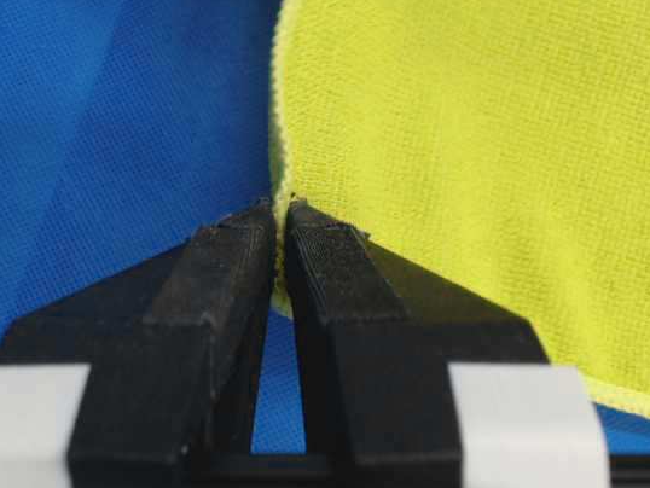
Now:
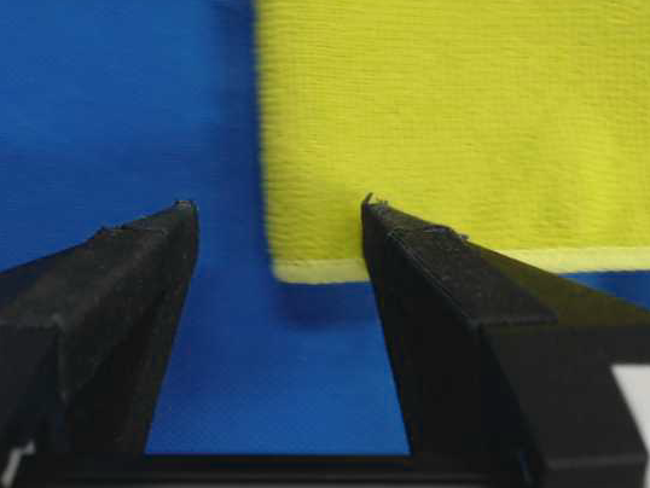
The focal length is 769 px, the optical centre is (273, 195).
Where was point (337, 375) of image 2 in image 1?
out of view
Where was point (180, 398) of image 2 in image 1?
out of view
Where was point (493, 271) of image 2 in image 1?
on the gripper
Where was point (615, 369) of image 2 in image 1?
on the gripper
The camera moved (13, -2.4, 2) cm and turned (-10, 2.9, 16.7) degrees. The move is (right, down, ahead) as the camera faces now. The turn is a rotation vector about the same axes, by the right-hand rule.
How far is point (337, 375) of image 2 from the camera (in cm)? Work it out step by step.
Same point in image 1: out of view, so can't triangulate
Depth ≈ 15.7 cm
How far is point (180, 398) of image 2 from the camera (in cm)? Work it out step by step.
Same point in image 1: out of view, so can't triangulate
Depth ≈ 15.7 cm
